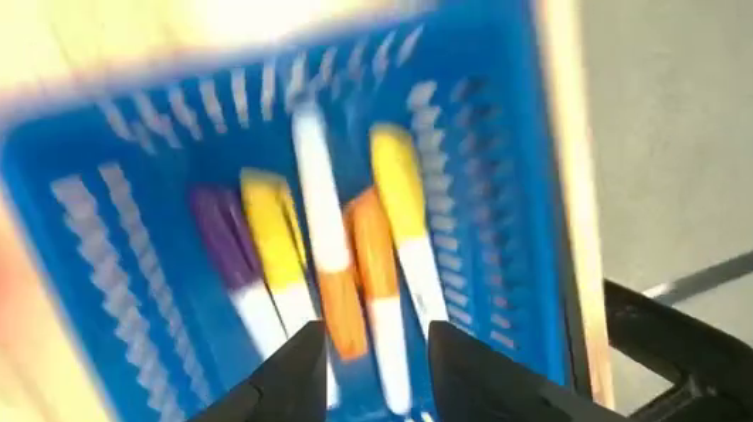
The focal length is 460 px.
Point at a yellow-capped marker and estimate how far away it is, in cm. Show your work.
Location: (272, 227)
Edge pixels: (258, 255), (302, 242)
Apparent size = √((302 - 258)² + (255 - 242)²) = 46 px
Physical size ≈ 1.5 cm
Depth = focal length × physical size / apparent size = 460 × 1.5 / 46 = 15.0 cm
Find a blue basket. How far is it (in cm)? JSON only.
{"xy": [99, 162], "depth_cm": 11.9}
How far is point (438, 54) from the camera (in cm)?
11.5
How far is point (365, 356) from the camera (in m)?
0.17
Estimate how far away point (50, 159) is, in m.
0.10
